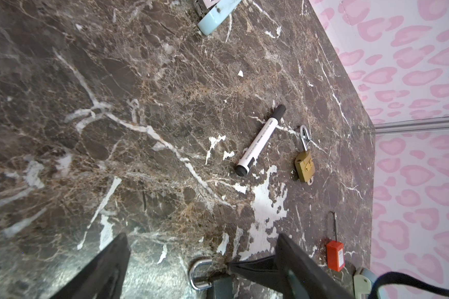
<question>From the camera's viewpoint, on which side of the brass padlock at 304,165 is the shackle at 199,273 located: right or left? Return JSON.</question>
<answer>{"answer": "left"}</answer>
<question>Wedging a spacer between the shackle at 199,273 and the brass padlock at 304,165, should it be placed just left or right of the brass padlock at 304,165 in the image? Return JSON.</question>
<answer>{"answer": "left"}</answer>
